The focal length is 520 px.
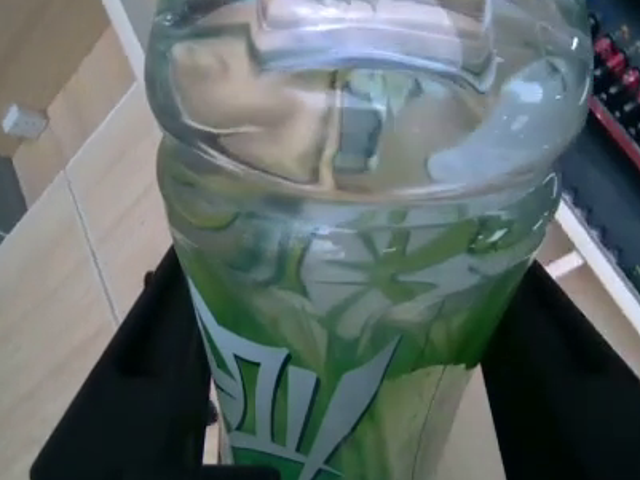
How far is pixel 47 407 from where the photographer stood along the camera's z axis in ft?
1.56

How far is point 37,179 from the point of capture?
4.873 feet

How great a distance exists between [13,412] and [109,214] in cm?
25.1

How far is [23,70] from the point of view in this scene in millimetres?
1321

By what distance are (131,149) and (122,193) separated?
0.121 feet

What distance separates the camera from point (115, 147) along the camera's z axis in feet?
1.38

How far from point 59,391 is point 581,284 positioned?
23.80 inches

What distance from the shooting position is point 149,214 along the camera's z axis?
1.312 feet

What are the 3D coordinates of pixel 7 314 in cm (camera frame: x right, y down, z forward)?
(-32.2, 7.7, 52.6)

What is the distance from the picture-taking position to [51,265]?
1.562ft

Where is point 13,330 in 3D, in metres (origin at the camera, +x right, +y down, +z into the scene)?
(-0.309, 0.092, 0.516)

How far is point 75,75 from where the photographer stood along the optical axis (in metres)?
1.39

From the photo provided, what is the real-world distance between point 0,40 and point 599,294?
136.8 centimetres

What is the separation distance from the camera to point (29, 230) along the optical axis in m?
0.50

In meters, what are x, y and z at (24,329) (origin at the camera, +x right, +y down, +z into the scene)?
(-0.290, 0.088, 0.503)

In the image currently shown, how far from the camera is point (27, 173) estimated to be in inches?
59.86
